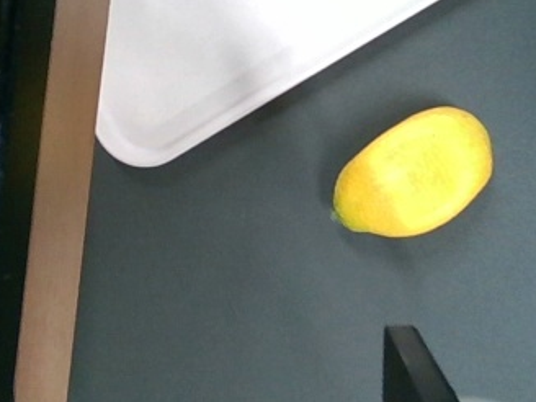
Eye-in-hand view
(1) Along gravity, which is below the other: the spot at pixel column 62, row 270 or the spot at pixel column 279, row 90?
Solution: The spot at pixel column 279, row 90
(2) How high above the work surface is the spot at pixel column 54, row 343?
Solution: 19.6 cm
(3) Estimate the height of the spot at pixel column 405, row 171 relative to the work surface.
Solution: 4.1 cm
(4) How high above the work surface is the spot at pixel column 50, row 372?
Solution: 19.8 cm
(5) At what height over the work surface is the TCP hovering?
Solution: 21.0 cm
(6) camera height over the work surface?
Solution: 35.8 cm
